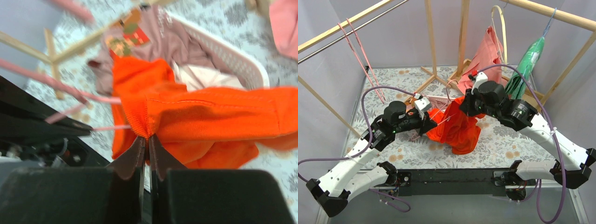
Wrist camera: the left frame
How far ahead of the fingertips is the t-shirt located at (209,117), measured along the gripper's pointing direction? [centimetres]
2.4 centimetres.
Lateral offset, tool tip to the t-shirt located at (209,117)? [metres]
Right 0.056 metres.
